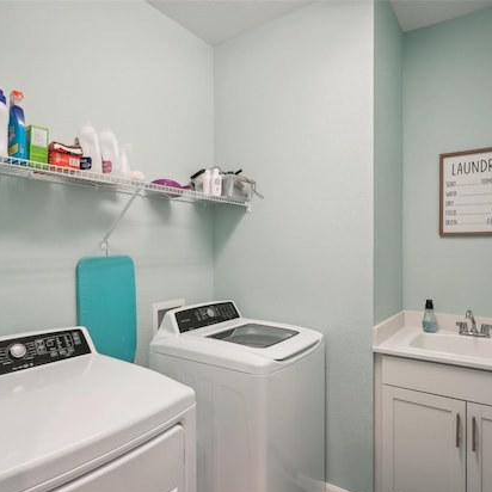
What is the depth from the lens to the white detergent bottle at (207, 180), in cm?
215.0
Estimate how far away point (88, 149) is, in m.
1.537
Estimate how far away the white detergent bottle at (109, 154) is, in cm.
162.6
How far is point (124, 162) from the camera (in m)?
1.697
